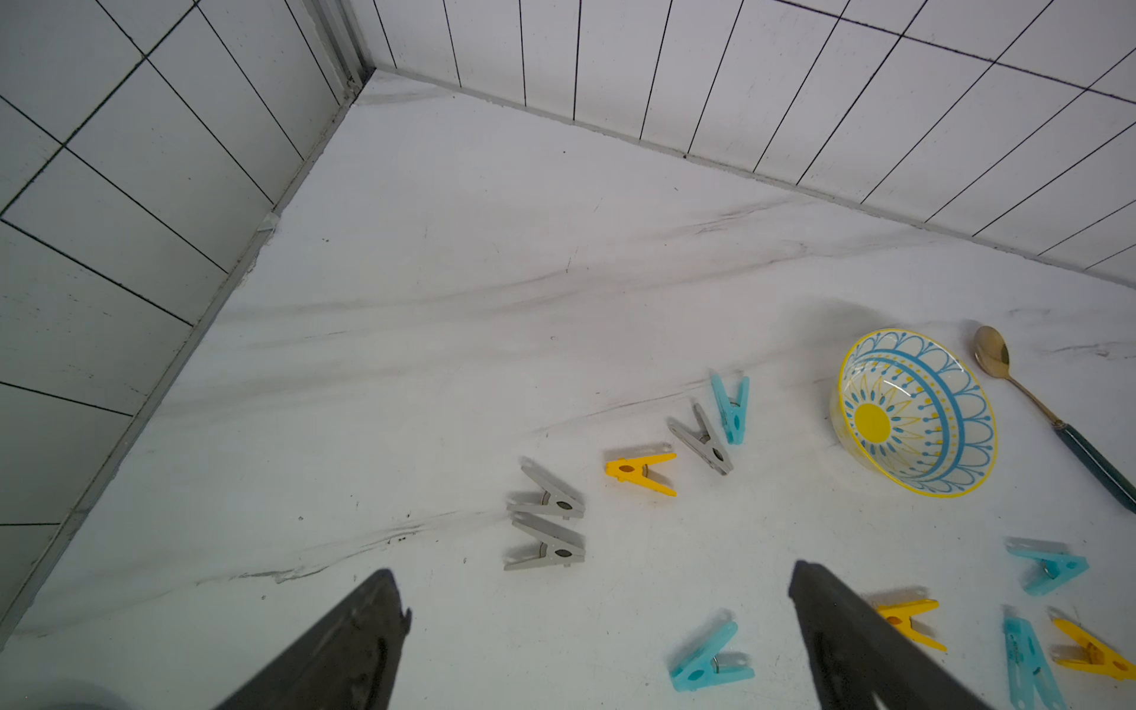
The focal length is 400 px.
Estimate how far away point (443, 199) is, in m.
0.384
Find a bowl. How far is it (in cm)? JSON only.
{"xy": [913, 415], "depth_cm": 33.8}
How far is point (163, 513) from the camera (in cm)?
27.0
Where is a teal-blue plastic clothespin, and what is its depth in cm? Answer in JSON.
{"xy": [731, 410], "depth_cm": 32.9}
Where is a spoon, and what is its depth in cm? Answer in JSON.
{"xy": [991, 353], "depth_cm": 37.4}
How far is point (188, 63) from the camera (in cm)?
30.9
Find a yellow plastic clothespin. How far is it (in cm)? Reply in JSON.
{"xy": [629, 469], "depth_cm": 30.6}
